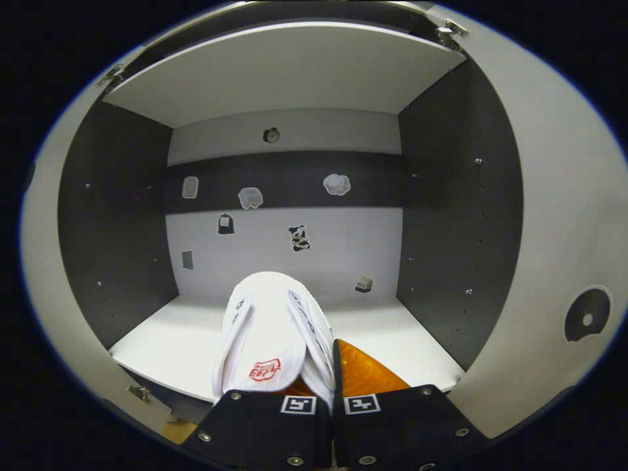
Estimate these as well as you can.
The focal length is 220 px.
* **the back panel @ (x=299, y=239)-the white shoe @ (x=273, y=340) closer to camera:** The white shoe.
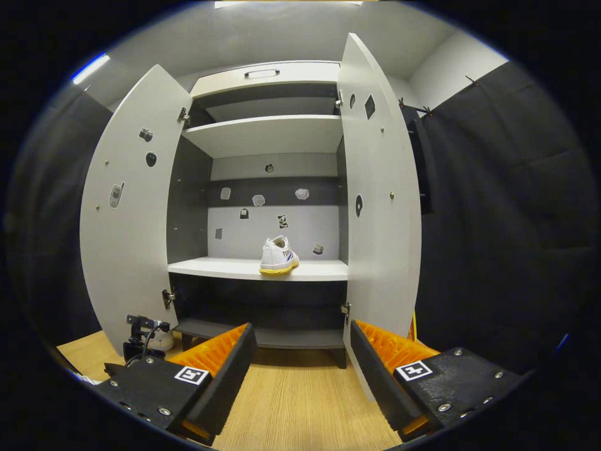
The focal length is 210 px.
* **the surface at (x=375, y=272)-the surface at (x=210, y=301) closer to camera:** The surface at (x=375, y=272).
